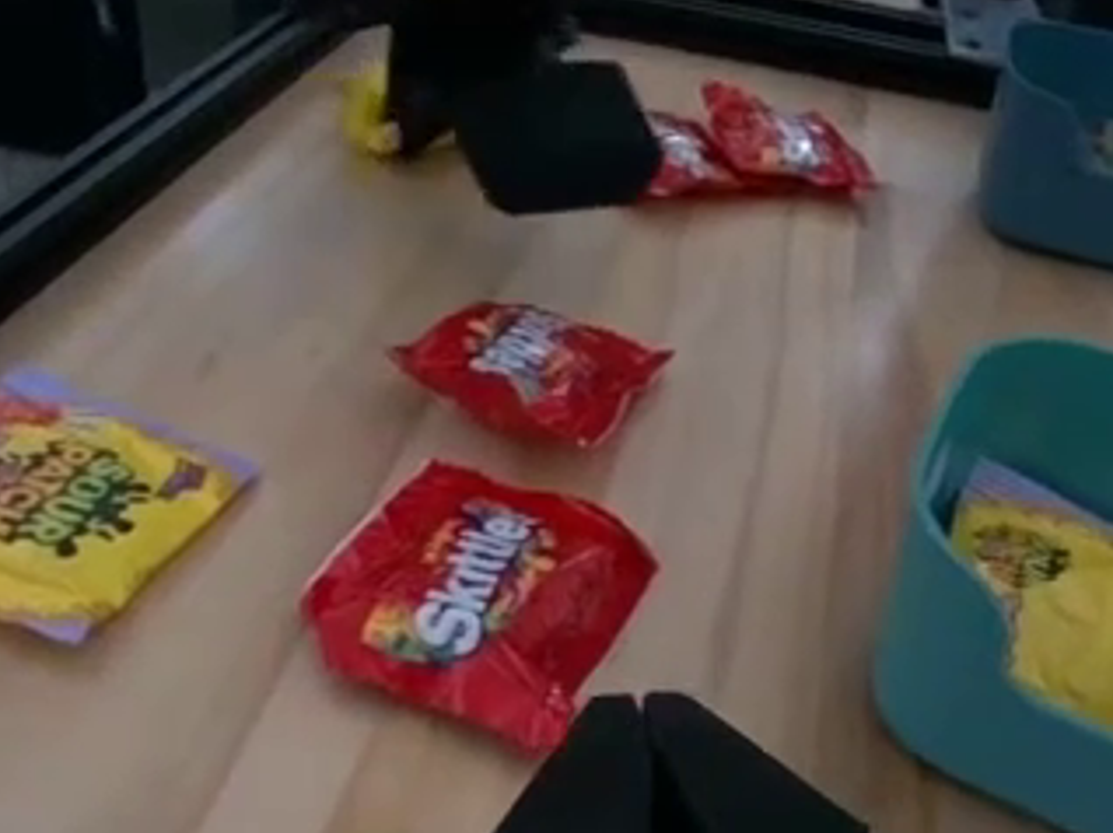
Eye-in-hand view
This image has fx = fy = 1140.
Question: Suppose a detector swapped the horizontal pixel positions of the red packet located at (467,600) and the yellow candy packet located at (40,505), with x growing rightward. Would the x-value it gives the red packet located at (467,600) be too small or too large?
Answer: Too small.

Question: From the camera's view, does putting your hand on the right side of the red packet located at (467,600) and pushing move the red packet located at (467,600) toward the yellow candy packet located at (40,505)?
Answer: Yes.

